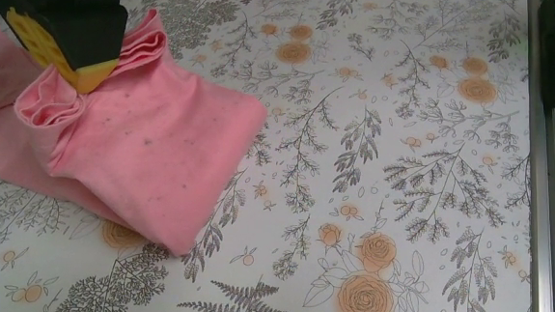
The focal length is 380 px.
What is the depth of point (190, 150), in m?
0.292
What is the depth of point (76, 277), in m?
0.275
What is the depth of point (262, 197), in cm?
31.4
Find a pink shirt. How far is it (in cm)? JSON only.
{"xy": [152, 158], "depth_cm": 28.3}
